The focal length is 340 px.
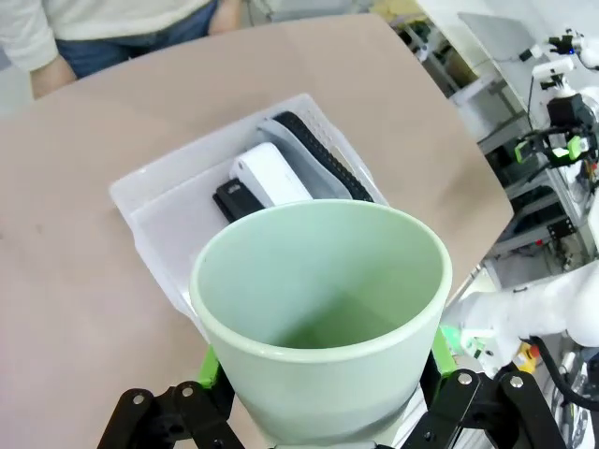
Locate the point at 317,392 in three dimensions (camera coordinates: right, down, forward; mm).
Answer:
(5, 41, 78)

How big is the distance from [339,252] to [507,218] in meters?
0.748

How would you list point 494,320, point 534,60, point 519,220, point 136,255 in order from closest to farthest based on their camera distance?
point 136,255 → point 494,320 → point 534,60 → point 519,220

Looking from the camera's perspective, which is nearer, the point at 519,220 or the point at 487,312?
the point at 487,312

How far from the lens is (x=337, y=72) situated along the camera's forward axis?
600 millimetres

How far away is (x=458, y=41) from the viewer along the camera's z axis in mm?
1279

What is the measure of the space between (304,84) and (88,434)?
2.019ft

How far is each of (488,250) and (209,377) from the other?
0.679 m

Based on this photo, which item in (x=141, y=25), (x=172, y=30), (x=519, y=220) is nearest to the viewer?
(x=141, y=25)

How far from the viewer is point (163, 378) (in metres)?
0.346

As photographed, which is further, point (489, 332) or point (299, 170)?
point (489, 332)

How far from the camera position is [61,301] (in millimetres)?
322

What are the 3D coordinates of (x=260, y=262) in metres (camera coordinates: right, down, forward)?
(-0.015, 0.012, 0.126)

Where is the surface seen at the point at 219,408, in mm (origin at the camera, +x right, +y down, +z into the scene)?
(-27, 60, 102)

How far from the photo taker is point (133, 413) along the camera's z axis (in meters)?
0.082

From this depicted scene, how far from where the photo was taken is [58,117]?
372 millimetres

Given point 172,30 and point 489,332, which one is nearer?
point 172,30

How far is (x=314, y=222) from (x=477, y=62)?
1.621 metres

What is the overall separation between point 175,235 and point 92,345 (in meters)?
0.171

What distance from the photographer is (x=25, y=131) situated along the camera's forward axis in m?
0.347

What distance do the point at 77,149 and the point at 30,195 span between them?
8.9 cm

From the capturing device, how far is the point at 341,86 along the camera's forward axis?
59.1 centimetres

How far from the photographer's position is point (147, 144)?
418 millimetres
